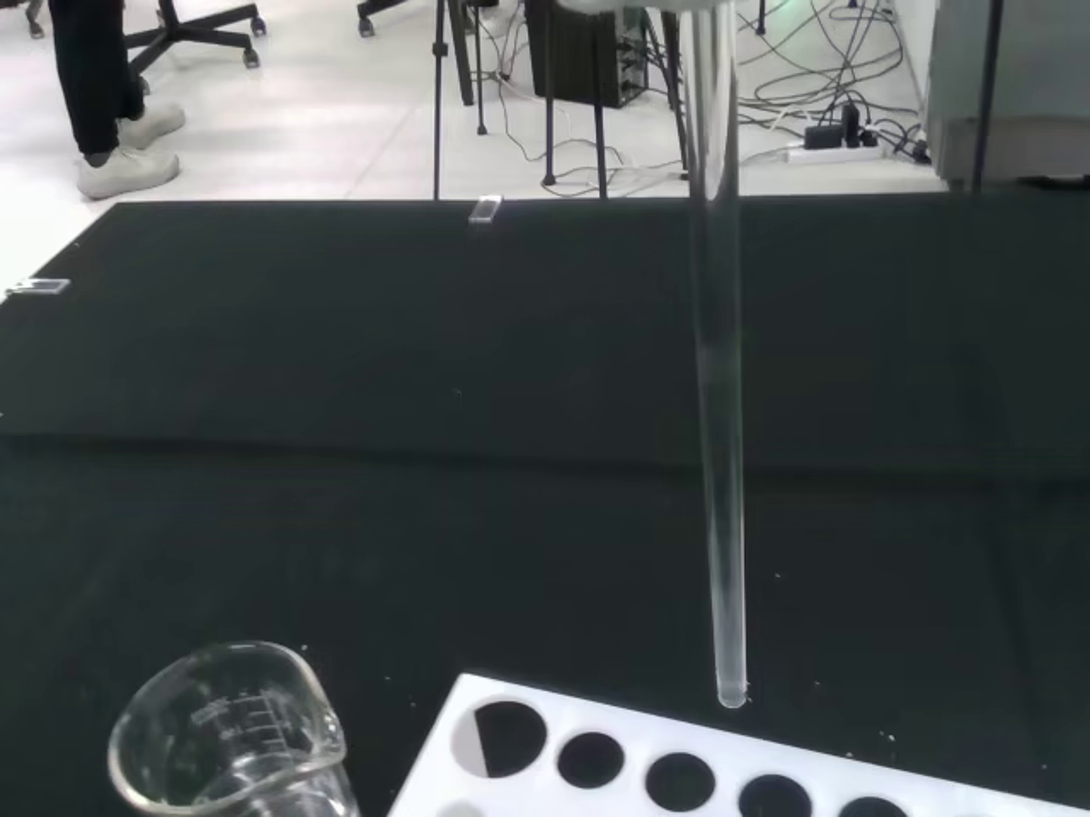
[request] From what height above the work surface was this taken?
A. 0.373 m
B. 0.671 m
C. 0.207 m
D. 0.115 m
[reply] A
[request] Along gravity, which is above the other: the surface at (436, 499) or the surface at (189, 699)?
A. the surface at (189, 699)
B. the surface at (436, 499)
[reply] A
